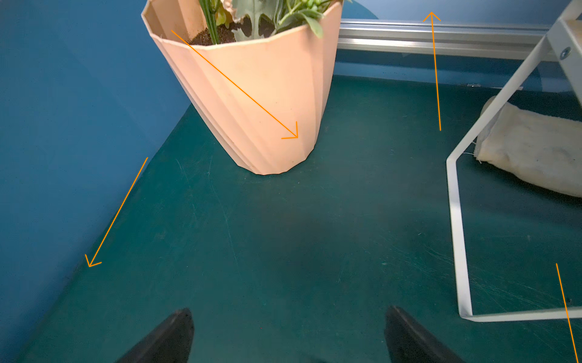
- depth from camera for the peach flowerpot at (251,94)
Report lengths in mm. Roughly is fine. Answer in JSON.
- {"value_mm": 176}
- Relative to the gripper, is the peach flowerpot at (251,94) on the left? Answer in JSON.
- {"value": true}
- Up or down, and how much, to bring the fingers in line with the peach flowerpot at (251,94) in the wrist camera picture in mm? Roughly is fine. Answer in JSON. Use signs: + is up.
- {"up_mm": 79}
